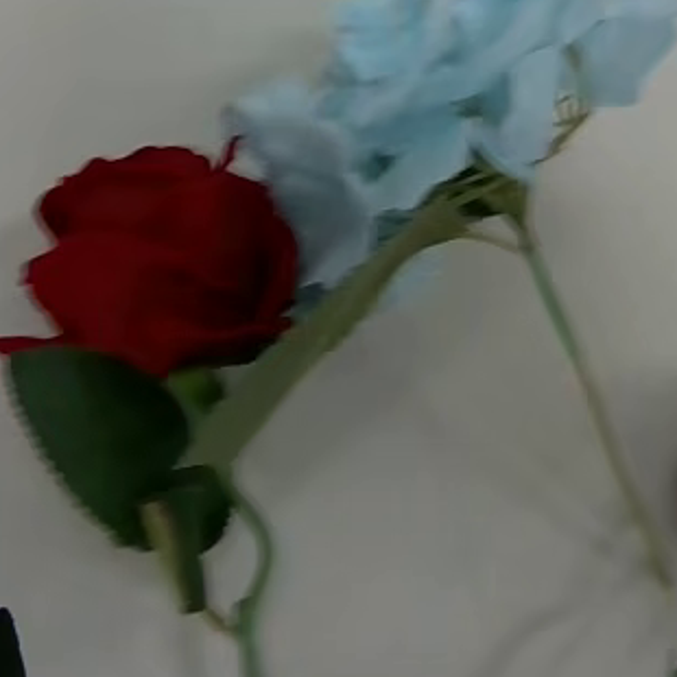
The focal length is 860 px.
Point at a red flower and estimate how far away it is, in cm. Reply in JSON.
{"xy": [156, 263], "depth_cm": 22.1}
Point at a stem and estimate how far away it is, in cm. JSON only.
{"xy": [527, 243], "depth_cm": 33.5}
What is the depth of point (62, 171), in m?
0.28
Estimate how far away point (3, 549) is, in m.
0.25
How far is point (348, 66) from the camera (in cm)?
27.9
